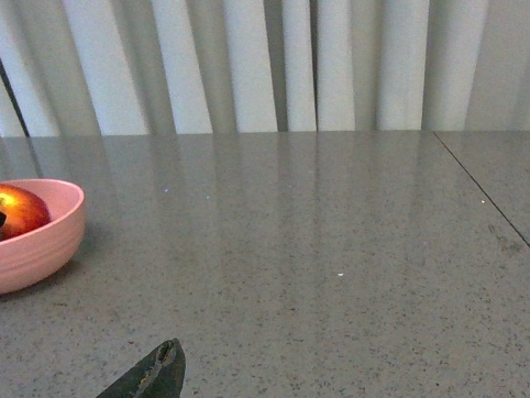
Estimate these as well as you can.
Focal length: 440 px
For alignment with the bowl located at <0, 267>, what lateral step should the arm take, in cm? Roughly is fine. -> 22 cm left.
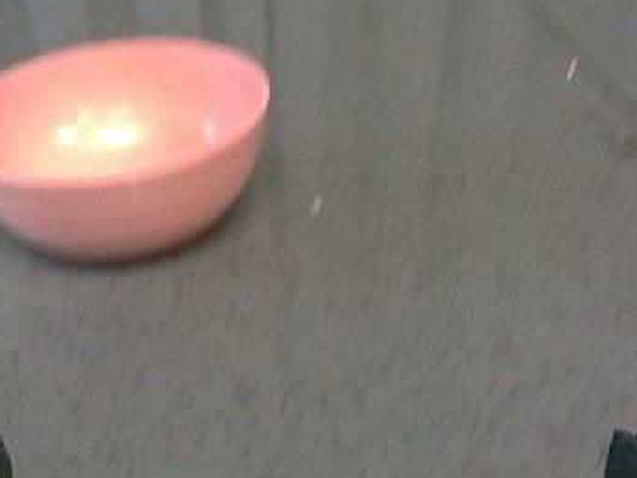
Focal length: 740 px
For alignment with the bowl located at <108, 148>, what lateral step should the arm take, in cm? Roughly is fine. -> 7 cm left.
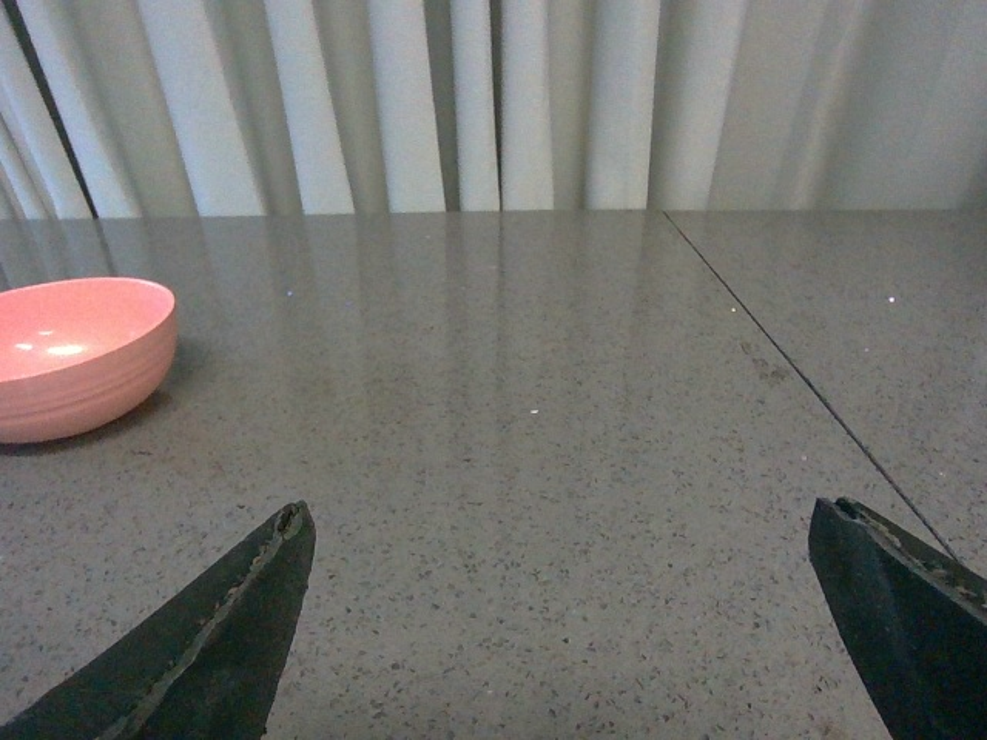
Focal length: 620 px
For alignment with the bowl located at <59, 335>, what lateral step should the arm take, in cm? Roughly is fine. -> 29 cm left.
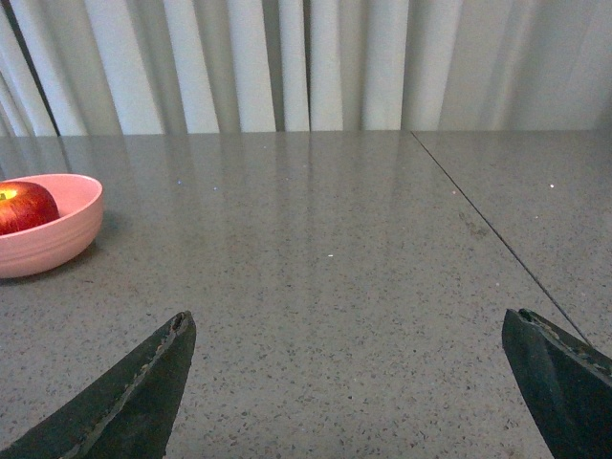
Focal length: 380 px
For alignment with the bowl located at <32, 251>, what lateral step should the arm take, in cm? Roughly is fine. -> 22 cm left.
